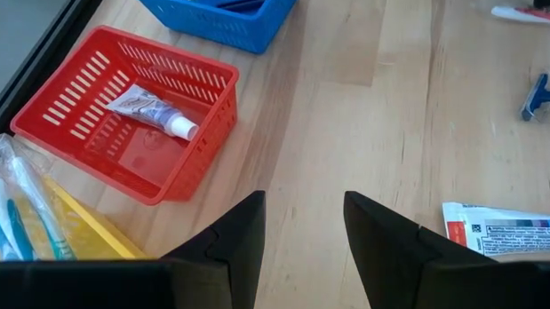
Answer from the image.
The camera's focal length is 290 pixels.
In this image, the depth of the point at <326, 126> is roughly twenty-four centimetres.
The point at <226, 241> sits seven centimetres from the camera.
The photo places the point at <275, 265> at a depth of twenty-one centimetres.
